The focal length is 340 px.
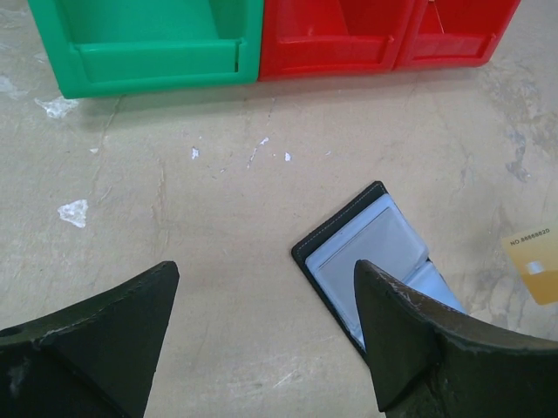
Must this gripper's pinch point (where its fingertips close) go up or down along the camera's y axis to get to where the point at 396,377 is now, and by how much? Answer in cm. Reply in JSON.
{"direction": "down", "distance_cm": 2.3}

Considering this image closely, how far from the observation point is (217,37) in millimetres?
257

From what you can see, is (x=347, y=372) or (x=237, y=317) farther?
(x=347, y=372)

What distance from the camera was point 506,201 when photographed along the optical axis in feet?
1.152

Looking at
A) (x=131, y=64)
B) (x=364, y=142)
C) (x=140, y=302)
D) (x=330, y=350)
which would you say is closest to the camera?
(x=140, y=302)

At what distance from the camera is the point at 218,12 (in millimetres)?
247

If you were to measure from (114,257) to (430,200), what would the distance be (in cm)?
26.6

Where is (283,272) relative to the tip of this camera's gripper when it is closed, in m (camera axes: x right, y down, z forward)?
(0.008, 0.020, 0.104)

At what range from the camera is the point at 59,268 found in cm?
20.1

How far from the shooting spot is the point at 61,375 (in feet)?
0.226

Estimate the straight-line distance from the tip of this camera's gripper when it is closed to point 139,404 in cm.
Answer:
6.7

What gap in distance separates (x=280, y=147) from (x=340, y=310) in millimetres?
133

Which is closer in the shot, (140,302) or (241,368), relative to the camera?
(140,302)

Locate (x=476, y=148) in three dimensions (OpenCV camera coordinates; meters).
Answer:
(0.199, -0.065, 0.347)

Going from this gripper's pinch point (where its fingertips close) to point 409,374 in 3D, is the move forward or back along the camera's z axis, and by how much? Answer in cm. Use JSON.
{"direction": "back", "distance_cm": 6.0}

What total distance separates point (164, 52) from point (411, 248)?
233 millimetres

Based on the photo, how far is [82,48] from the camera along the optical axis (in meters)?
0.177

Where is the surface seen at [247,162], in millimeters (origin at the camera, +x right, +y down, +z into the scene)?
(-27, -37, 254)

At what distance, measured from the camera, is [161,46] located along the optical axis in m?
0.193

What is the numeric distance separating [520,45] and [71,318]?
515mm

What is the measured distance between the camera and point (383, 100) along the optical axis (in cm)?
31.1

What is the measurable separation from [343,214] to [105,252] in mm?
173

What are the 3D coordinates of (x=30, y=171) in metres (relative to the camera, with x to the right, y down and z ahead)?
(-0.153, -0.024, 0.202)

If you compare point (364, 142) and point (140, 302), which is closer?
point (140, 302)

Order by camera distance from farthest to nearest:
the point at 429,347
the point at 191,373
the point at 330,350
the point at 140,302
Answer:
the point at 330,350 → the point at 191,373 → the point at 140,302 → the point at 429,347

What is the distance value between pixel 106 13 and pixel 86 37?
24mm

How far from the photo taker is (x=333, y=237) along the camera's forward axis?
0.858 ft
